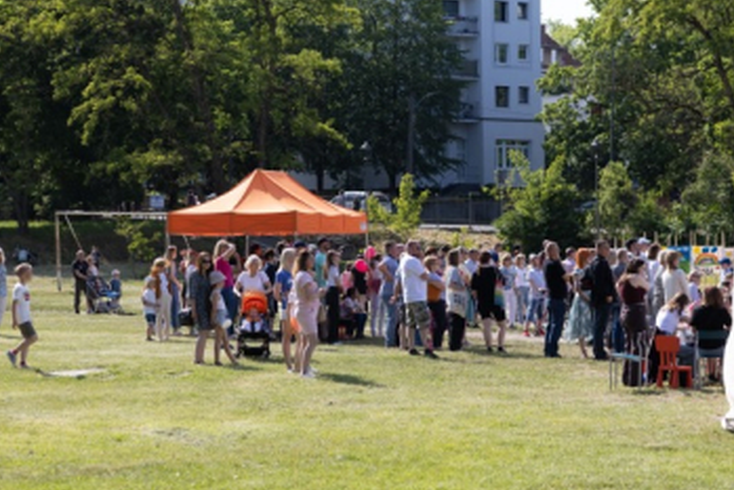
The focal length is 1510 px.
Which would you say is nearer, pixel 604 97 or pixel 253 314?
pixel 253 314

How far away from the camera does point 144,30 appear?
2256 inches

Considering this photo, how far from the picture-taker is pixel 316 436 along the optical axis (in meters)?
13.8

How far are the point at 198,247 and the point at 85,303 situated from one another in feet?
54.6

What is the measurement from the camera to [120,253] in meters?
63.4

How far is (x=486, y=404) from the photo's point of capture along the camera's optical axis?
16366mm

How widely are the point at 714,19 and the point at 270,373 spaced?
37756 millimetres

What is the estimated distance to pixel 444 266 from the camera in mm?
24840

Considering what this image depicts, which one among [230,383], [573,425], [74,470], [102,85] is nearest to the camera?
[74,470]

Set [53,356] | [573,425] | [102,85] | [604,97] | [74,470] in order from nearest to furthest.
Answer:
[74,470] < [573,425] < [53,356] < [102,85] < [604,97]

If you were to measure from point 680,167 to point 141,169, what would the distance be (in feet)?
83.7

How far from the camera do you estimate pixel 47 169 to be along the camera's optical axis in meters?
61.9

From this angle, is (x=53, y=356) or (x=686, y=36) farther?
(x=686, y=36)

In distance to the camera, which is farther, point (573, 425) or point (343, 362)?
point (343, 362)

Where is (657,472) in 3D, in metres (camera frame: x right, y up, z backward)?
(2.25, -1.76, -11.58)

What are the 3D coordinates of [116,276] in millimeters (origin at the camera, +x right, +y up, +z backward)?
(-5987, -757, -36468)

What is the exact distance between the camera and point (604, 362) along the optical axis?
22169mm

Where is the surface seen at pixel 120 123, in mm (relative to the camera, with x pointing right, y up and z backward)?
(-9841, 4886, -61010)

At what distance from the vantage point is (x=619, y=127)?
73.5m

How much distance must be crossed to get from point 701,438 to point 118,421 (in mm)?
5603

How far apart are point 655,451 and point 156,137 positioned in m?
47.6

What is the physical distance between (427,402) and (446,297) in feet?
27.3

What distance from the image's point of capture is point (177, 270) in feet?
94.0
